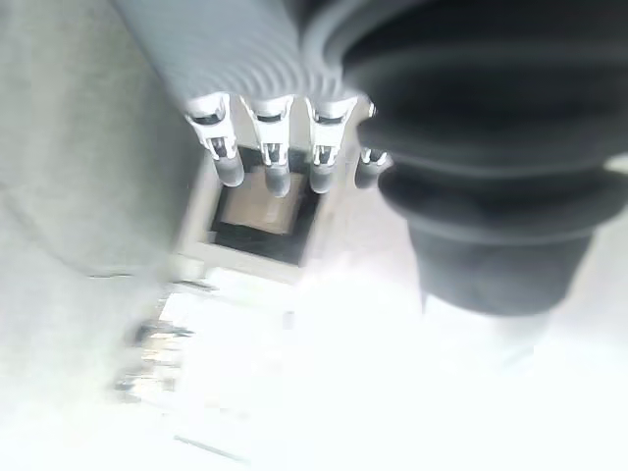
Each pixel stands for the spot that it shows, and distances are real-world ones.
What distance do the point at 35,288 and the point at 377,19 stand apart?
1.055 m

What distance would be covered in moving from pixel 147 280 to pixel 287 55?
134.4 cm

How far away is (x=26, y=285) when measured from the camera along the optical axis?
768 millimetres

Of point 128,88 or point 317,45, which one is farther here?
point 128,88

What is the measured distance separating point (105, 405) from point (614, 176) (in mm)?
1612

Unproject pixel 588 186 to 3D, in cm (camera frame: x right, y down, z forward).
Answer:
(6.0, -1.5, 6.7)

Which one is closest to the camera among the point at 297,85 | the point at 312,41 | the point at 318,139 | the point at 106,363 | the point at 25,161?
the point at 312,41

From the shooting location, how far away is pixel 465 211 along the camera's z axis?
7.4 centimetres

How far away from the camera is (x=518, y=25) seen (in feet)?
0.162

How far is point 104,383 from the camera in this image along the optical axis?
1186 millimetres

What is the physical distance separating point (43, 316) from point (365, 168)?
1.053 metres

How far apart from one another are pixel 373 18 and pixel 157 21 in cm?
4.9

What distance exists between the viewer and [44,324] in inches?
33.60

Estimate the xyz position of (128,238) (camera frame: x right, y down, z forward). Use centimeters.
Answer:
(-64.8, -5.3, 105.4)

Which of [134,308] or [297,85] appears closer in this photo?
[297,85]

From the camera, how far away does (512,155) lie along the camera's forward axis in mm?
59

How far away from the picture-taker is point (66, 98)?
716mm

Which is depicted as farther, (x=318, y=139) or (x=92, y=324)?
(x=92, y=324)

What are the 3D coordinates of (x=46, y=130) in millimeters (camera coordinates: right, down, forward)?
(-617, -282, 698)

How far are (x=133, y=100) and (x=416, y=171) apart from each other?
1.077 m

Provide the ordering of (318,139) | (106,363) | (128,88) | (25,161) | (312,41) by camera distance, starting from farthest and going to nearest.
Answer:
(106,363) → (128,88) → (25,161) → (318,139) → (312,41)

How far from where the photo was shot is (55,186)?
76.0cm

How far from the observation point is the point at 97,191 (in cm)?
87.6
